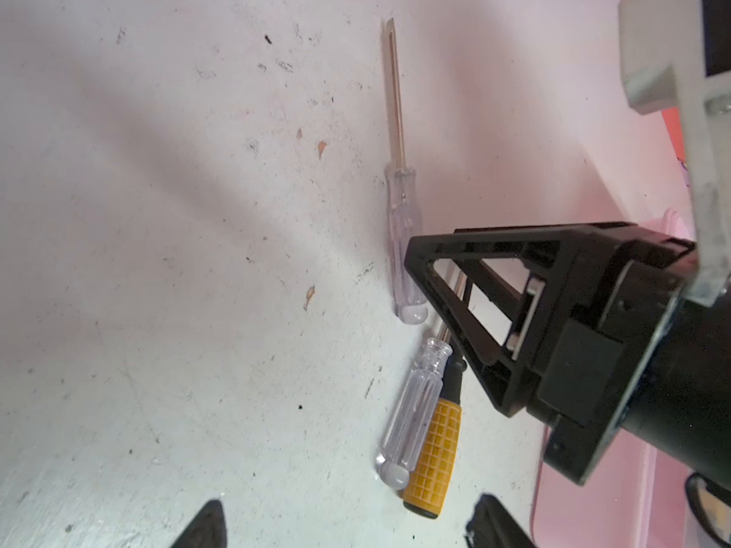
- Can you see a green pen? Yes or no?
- No.
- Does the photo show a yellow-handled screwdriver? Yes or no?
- Yes.
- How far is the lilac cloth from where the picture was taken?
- Not in the image.
